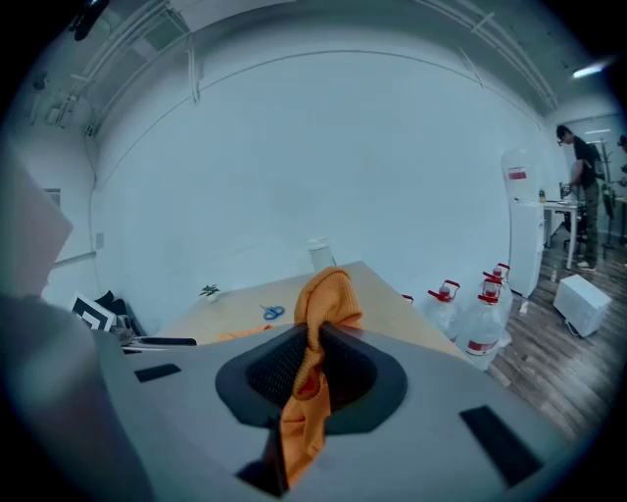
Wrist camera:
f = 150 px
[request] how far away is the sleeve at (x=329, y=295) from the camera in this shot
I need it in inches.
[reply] The estimated depth of the sleeve at (x=329, y=295) from the camera is 4.6 in.
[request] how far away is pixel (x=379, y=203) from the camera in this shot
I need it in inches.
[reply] The estimated depth of pixel (x=379, y=203) from the camera is 28.3 in.
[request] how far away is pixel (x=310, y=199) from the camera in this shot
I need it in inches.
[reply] The estimated depth of pixel (x=310, y=199) from the camera is 28.1 in.
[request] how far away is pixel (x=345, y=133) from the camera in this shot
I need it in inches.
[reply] The estimated depth of pixel (x=345, y=133) from the camera is 25.5 in.
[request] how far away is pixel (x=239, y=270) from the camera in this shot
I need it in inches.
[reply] The estimated depth of pixel (x=239, y=270) from the camera is 30.7 in.
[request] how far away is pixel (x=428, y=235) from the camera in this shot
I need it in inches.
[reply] The estimated depth of pixel (x=428, y=235) from the camera is 29.5 in.
